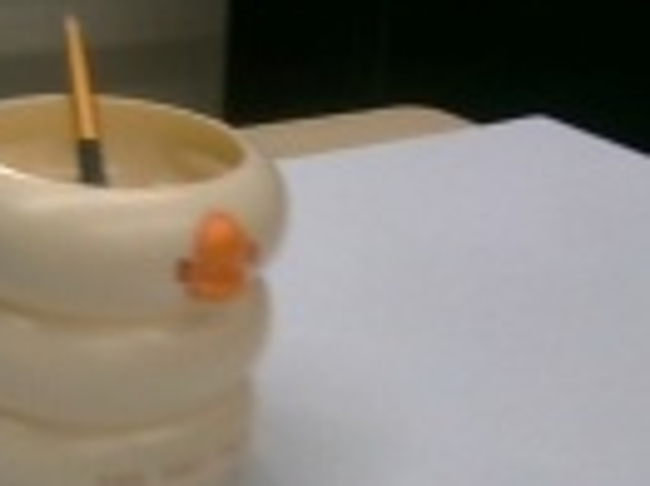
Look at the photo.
**Question:** What's the extra depth of pixel <176, 166> beyond pixel <131, 354>? Tell me briefly.
**Answer:** Around 65 millimetres, I think.

**Question:** I need to know which is nearer the camera, pixel <454, 419> or pixel <12, 473>. Answer in a sentence.
**Answer:** Pixel <12, 473> is closer.

**Question:** Pixel <325, 185> is further than pixel <101, 161> by how much? Tell me briefly.
**Answer:** 264 millimetres farther.

**Question:** Give me the depth of pixel <404, 339>. Answer in a sentence.
**Answer:** It's 429 millimetres away.

